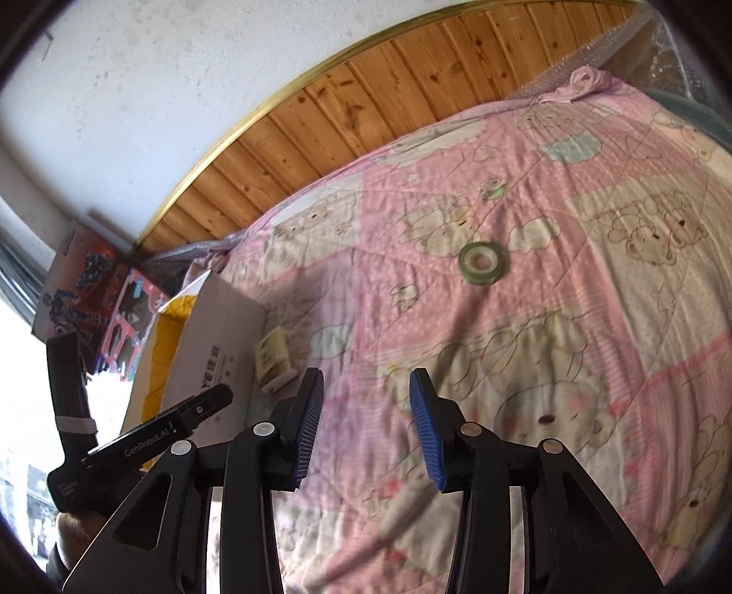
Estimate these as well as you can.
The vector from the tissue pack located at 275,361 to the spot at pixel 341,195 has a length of 34.4 centimetres.
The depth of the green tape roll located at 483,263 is 26.8 centimetres.
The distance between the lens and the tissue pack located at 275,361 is 33.1 centimetres.
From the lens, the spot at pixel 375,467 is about 22.2 centimetres away.
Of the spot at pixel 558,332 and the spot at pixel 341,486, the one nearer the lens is the spot at pixel 558,332.
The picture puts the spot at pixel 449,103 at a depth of 41.7 centimetres.
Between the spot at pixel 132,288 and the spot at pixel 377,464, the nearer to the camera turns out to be the spot at pixel 377,464.
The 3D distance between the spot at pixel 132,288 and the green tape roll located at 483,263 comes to 92.4 centimetres.
